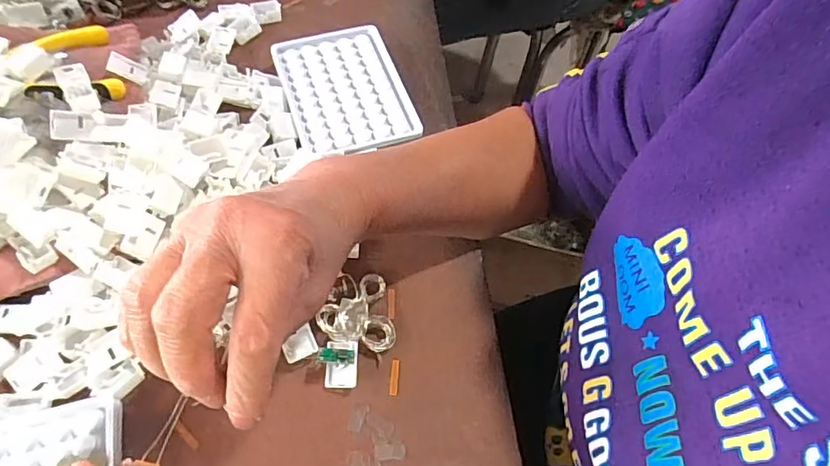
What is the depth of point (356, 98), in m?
0.44
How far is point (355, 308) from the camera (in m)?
0.33
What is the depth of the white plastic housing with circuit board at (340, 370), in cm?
32.6
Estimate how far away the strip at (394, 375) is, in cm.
32.8
